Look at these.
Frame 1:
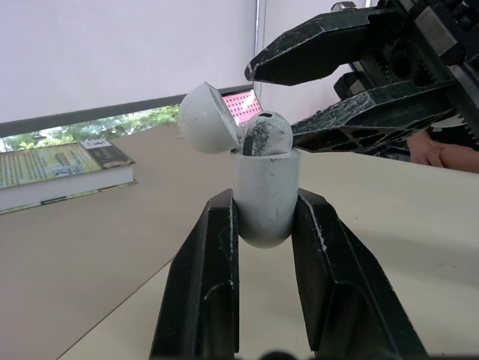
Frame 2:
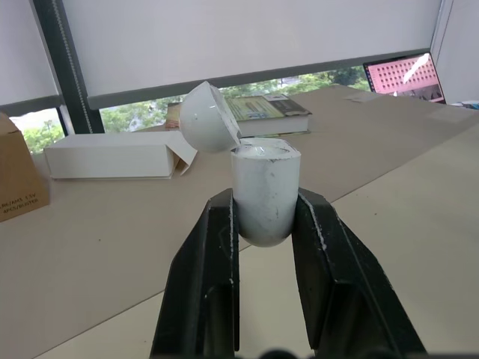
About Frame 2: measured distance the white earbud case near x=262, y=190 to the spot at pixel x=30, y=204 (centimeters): 35.3
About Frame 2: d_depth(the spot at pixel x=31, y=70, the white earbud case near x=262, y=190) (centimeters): 50.8
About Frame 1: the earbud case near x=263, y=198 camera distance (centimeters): 7.9
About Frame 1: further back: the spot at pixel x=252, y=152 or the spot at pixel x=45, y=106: spot at pixel x=45, y=106
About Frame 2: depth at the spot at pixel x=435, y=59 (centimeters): 107.0
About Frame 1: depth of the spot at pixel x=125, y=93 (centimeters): 80.3
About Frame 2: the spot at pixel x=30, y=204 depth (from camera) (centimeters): 32.9
